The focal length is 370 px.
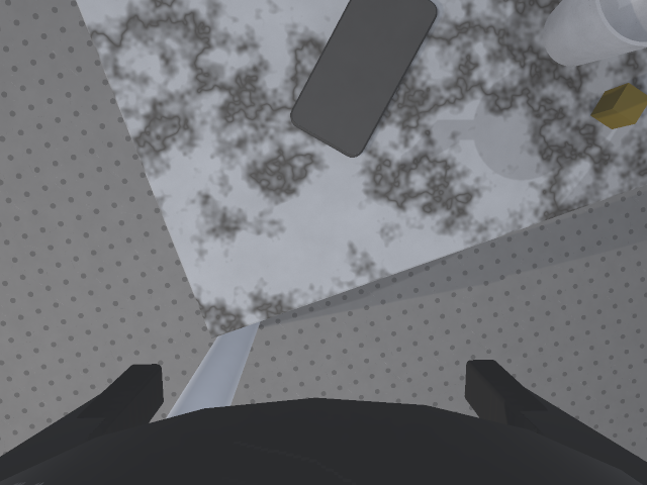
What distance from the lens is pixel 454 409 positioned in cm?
125.9

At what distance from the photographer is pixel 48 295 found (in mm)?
1144

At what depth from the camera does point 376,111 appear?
1.113 feet

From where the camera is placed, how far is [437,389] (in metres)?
1.248

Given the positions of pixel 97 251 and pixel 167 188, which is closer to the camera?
pixel 167 188

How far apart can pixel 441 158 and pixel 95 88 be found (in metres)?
1.130

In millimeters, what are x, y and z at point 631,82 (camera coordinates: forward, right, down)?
(357, 295, -154)

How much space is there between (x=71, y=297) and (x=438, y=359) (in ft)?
3.877

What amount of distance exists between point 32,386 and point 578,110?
1.530 m

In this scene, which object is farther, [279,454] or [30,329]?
[30,329]

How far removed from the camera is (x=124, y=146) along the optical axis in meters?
1.109

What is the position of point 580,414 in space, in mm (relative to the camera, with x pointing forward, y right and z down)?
(1287, 889, 595)

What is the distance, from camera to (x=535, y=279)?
4.019 feet

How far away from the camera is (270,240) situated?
0.355 m

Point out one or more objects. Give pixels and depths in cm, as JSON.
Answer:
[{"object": "phone", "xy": [361, 71], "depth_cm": 33.5}, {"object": "block", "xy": [620, 106], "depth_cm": 33.3}, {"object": "cup", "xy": [591, 33], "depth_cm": 29.0}]

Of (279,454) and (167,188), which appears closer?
(279,454)

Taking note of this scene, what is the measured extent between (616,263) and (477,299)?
0.479 metres

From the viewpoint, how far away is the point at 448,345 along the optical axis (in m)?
1.233
